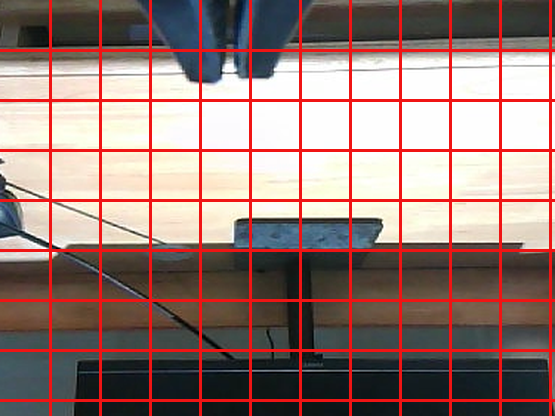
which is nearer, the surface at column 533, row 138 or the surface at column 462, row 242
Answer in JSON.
{"estimate": "surface at column 533, row 138"}
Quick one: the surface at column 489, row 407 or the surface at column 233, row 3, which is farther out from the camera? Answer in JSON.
{"estimate": "surface at column 489, row 407"}
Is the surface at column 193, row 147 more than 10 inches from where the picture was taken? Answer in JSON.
{"estimate": true}
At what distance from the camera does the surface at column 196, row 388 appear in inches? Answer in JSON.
{"estimate_in": 31.8}
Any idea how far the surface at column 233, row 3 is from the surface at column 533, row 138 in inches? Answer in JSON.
{"estimate_in": 23.7}
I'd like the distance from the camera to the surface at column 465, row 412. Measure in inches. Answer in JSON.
{"estimate_in": 32.2}
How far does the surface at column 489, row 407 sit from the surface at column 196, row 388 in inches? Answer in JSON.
{"estimate_in": 12.6}
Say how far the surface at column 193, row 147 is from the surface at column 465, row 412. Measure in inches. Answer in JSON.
{"estimate_in": 16.7}
